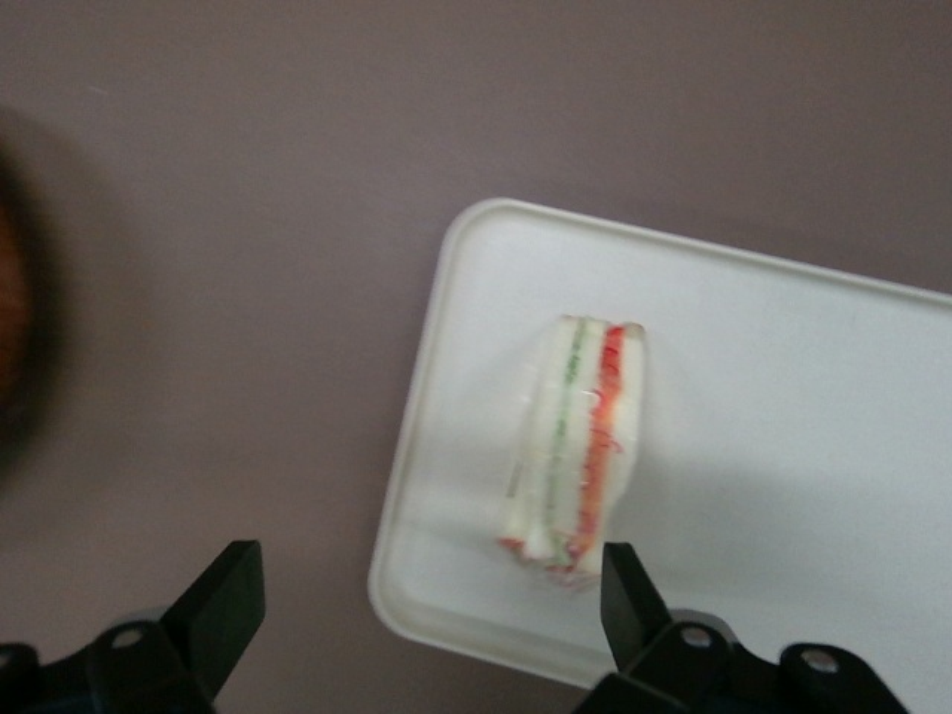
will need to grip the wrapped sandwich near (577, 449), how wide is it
0.053 m

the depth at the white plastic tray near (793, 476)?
0.325 m

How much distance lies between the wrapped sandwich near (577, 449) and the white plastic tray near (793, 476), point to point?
0.146 m

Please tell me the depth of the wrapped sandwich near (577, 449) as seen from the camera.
0.268 m

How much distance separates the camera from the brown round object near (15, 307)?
0.342 m

